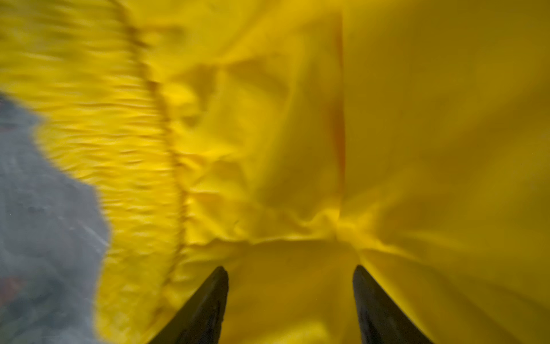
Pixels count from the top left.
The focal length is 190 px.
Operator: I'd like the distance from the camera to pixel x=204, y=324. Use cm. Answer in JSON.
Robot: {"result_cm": 7.3}
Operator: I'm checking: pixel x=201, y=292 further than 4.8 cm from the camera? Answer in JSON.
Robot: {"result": true}
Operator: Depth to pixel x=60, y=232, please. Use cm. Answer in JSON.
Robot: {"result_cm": 26.9}
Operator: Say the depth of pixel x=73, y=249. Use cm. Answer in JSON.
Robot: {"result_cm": 26.2}
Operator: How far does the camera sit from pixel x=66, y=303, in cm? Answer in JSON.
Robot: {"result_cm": 27.9}
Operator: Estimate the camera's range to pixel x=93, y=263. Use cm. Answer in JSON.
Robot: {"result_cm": 24.9}
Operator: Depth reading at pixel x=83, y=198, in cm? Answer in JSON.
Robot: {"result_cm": 24.4}
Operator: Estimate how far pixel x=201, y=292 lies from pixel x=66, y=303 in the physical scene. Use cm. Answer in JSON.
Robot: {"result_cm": 37.9}
